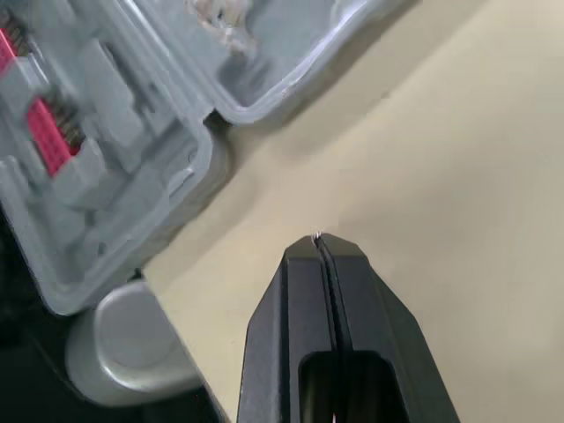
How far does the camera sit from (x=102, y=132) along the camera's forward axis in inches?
6.85

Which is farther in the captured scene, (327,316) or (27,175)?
(27,175)

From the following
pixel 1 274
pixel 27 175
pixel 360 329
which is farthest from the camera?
pixel 1 274

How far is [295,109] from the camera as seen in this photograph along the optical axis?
144 millimetres

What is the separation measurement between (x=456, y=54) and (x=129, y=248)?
0.150 m

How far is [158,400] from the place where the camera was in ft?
0.802

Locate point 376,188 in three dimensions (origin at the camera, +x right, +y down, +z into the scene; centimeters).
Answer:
(3.5, -0.9, 13.1)

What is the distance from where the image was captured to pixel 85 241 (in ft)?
0.574

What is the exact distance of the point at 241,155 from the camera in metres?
0.153

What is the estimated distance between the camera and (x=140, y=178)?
0.164 metres

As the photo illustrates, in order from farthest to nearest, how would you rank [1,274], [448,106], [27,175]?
[1,274] > [27,175] > [448,106]

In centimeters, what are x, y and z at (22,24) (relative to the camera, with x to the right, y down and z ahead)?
(-15.8, -11.4, 20.7)

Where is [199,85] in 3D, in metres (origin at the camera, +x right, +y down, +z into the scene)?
(-0.035, -0.053, 0.143)

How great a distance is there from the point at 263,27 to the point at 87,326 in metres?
0.235

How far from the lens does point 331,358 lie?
5.9cm

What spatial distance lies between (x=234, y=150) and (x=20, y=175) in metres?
0.126

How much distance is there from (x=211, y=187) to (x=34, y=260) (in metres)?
0.107

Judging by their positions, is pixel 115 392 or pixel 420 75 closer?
pixel 420 75

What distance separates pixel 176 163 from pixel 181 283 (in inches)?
2.19

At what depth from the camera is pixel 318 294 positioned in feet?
0.223

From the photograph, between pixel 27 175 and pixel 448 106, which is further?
pixel 27 175

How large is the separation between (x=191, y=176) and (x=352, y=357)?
9.8cm

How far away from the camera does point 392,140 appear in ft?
0.426
